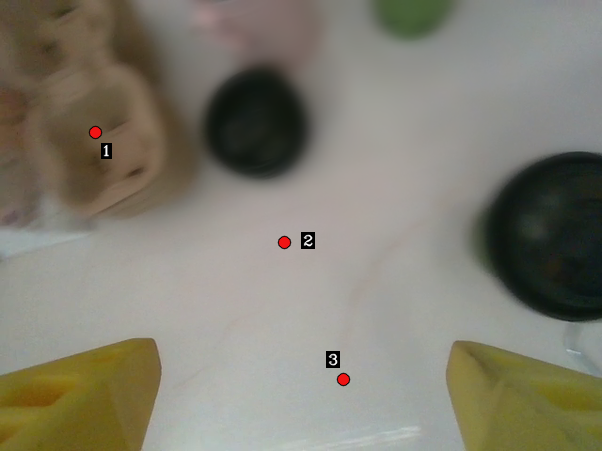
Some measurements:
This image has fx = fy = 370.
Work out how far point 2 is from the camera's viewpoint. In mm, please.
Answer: 337 mm
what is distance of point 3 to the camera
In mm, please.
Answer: 319 mm
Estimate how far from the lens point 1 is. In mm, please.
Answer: 313 mm
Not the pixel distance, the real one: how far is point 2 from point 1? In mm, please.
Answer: 188 mm
